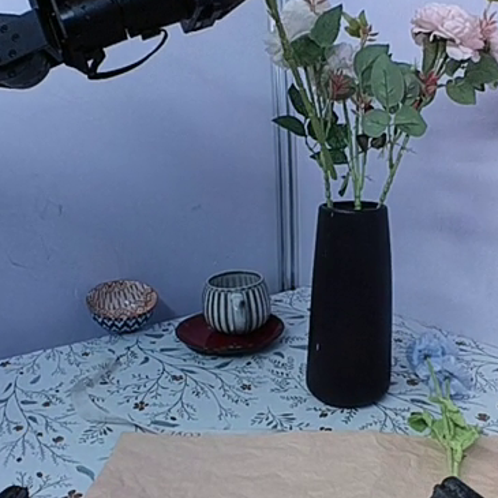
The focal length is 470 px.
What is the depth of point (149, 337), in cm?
70.1
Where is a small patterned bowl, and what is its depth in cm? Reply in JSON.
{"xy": [137, 299], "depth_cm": 78.3}
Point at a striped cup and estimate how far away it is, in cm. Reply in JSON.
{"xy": [238, 307], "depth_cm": 62.1}
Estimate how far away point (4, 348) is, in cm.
69.8
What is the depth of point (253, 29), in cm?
80.7
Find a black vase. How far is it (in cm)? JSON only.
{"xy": [352, 294], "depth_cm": 44.7}
